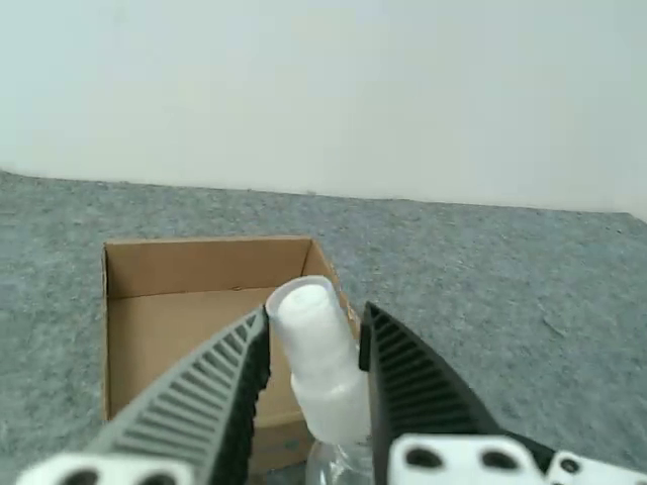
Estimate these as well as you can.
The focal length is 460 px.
Query: What's the depth to the surface at <219, 70>? (in mm) Roughly is fine.
Result: approx. 415 mm
Query: Is the gap between the camera and the surface at <182, 279> smaller than 190 mm? Write 1 for yes and 0 for no.
Result: 0
Query: Is it the surface at <124, 452> or the surface at <501, 279> that's farther from the camera?
Result: the surface at <501, 279>
Query: Does the gap between the lens and the surface at <381, 188> exceed 350 mm? Write 1 for yes and 0 for no.
Result: 1
Query: Quick sanity check: the surface at <34, 246> more than 180 mm out from the camera? Write 1 for yes and 0 for no.
Result: 1
Query: Given 720 mm, is the surface at <464, 290> nearer the camera than that? Write 1 for yes and 0 for no.
Result: 1
